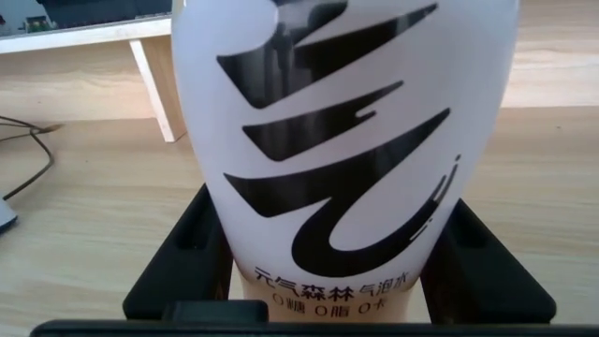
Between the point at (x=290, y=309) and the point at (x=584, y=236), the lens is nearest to the point at (x=290, y=309).
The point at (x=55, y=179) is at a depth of 431 mm.
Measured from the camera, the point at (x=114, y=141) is 520 mm away.
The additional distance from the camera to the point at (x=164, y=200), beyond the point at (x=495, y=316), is 284 mm.
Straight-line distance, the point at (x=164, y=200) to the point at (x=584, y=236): 390 mm.
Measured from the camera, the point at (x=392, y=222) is 68 mm away.
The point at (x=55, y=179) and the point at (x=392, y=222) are 516 mm apart.
